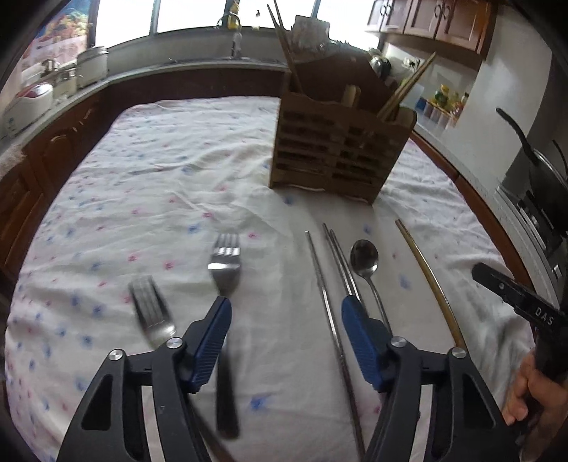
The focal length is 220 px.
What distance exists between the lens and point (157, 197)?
0.700 feet

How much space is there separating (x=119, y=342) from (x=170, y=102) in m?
0.532

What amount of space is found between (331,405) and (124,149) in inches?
17.35

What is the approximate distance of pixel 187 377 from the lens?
0.059 meters

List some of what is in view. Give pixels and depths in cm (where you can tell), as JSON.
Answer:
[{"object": "wooden chopstick", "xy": [431, 280], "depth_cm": 21.2}, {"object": "wooden utensil holder", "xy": [341, 146], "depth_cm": 21.5}, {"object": "spoon", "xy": [365, 258], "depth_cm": 19.9}, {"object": "cloth-covered table", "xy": [160, 178], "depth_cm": 23.4}, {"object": "stove", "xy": [537, 224]}]

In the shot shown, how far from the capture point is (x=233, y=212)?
0.220 m

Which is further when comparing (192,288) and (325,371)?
(192,288)

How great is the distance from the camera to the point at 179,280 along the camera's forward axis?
16.3cm

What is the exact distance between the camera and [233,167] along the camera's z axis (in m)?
0.268

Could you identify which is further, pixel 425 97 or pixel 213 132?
pixel 425 97

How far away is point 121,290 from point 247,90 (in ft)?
4.016

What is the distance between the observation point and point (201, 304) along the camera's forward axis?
15.5 cm

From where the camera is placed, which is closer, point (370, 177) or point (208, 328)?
point (208, 328)

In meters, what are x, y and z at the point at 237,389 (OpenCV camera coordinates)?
(-0.034, 0.099, 0.122)

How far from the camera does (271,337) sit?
0.150 metres

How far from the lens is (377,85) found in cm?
20.2

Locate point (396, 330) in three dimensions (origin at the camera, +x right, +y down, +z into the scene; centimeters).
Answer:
(9.8, 7.9, 17.0)

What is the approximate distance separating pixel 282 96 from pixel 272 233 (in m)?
0.135
